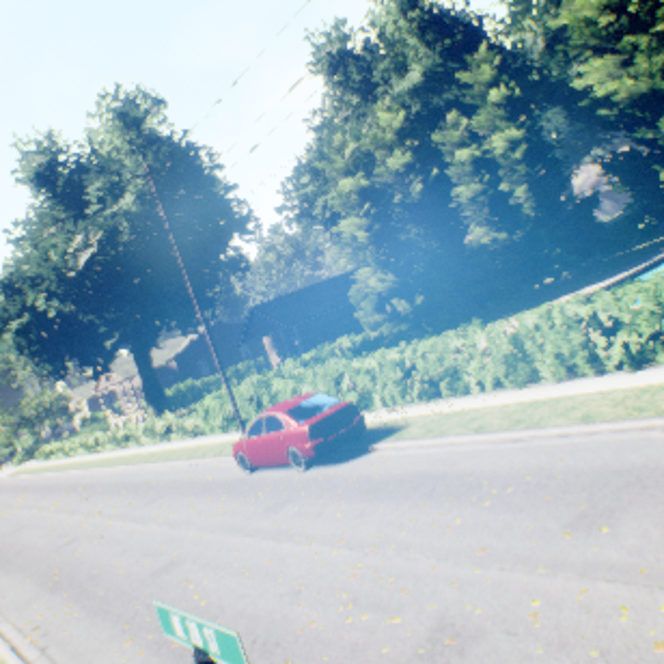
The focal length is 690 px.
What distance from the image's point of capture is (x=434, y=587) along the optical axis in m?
8.97

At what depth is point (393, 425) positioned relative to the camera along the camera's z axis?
1911 centimetres

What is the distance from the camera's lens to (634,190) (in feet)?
149

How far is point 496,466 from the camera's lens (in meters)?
12.7

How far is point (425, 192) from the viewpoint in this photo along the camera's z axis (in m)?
38.9

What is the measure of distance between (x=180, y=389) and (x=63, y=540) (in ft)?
142

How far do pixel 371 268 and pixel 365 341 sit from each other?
4.17m

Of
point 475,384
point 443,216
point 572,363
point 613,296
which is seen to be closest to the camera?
point 613,296

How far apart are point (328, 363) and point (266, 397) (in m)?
4.85

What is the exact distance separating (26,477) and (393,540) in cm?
4964

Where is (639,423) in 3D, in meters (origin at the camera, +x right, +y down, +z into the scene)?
(4.89, 1.38, 11.86)

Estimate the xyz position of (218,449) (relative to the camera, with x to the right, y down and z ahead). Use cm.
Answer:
(-448, 439, 2740)

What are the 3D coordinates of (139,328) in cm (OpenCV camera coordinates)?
(-1350, -39, 4740)

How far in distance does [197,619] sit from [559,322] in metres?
14.1

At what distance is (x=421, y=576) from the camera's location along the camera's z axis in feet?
30.8

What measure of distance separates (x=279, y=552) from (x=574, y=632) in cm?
641

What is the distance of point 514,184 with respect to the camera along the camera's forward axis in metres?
46.1

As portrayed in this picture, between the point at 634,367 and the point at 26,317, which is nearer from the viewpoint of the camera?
the point at 634,367

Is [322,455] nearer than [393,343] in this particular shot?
Yes

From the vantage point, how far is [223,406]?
102 feet

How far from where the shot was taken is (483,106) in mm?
45545

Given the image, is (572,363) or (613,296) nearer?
(613,296)

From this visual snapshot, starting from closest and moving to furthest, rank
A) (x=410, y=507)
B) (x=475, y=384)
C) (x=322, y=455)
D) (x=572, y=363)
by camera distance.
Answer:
(x=410, y=507)
(x=572, y=363)
(x=322, y=455)
(x=475, y=384)
